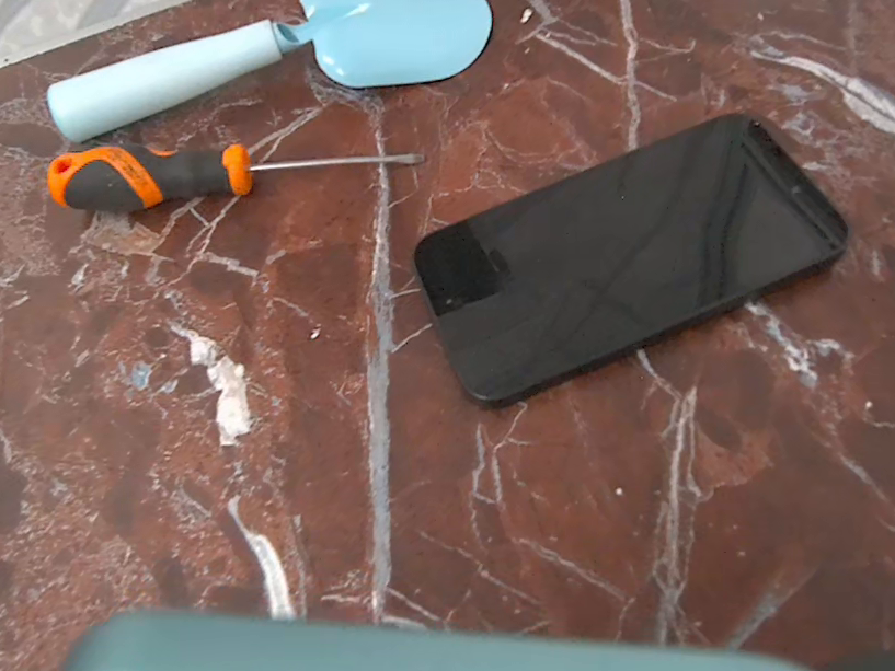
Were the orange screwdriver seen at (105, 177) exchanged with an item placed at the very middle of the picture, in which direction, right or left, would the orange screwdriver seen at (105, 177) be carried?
Right.

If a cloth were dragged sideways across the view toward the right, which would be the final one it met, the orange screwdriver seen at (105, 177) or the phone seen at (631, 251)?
The phone.

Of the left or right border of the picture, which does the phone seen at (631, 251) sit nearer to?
Right.

